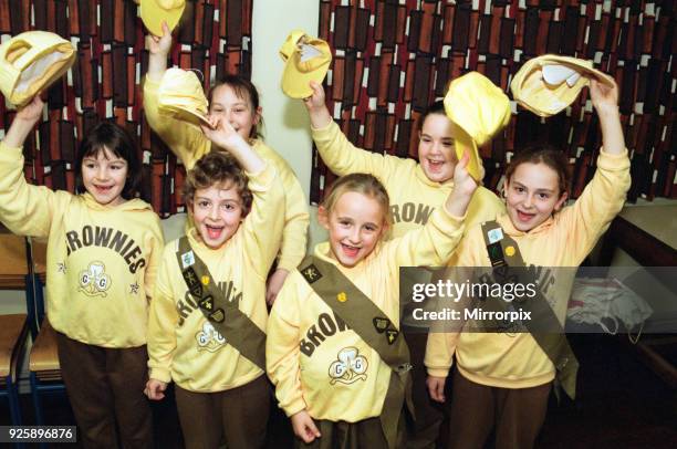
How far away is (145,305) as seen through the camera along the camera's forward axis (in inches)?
80.0

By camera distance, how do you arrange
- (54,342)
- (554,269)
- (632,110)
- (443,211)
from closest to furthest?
(443,211)
(554,269)
(54,342)
(632,110)

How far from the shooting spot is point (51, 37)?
1.79 metres

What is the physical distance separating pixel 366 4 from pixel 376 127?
46 centimetres

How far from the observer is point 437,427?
234cm

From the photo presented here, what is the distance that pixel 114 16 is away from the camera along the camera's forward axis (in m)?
2.26

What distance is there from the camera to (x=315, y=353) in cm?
173

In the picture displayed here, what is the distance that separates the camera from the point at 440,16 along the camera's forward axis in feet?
8.09

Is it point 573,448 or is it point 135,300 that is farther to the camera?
point 573,448

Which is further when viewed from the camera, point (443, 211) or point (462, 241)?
point (462, 241)

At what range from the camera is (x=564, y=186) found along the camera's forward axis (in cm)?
191

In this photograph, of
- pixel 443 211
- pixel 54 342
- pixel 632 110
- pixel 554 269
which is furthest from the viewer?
pixel 632 110

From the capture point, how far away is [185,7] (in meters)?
2.25

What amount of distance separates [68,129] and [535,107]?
1603 mm

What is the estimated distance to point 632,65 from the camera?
2686 mm

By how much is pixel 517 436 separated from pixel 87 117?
70.6 inches

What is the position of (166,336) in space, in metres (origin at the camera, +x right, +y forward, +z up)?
(-0.50, 1.89, -0.33)

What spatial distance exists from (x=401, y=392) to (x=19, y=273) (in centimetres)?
150

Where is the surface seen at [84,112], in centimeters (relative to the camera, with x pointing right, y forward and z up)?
(-91, 233, 40)

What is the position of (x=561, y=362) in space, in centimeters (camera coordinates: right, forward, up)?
(67, 196, -42)

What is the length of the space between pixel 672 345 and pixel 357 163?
5.94ft

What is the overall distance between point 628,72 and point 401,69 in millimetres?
978
